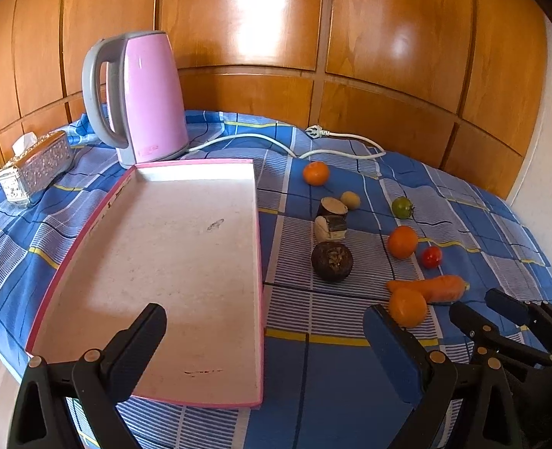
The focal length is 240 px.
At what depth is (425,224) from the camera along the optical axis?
323 millimetres

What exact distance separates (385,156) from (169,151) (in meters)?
0.45

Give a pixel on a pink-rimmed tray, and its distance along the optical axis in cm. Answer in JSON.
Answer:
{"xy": [189, 172], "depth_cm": 32.1}

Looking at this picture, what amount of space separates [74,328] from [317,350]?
20.8 centimetres

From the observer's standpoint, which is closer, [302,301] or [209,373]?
[209,373]

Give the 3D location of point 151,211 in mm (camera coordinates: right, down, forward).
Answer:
(-154, -17, 265)

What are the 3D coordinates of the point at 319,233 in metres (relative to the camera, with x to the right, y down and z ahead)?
(0.047, 0.010, 0.250)

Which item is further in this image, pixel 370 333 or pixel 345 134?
pixel 345 134

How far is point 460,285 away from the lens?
0.636 ft

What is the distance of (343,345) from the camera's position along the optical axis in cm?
16.5

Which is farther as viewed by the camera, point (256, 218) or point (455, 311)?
point (256, 218)

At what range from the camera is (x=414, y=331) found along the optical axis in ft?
0.57

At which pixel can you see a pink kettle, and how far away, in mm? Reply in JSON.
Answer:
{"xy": [138, 95], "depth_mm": 277}

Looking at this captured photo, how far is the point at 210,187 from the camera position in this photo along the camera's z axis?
31.3 cm

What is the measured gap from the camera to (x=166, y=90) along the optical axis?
310 millimetres

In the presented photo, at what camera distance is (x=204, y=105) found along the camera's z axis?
0.50m

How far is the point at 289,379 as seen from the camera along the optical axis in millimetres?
140

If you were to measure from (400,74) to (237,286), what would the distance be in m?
0.56

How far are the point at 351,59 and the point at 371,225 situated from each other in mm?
385

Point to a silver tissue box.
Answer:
(34, 166)
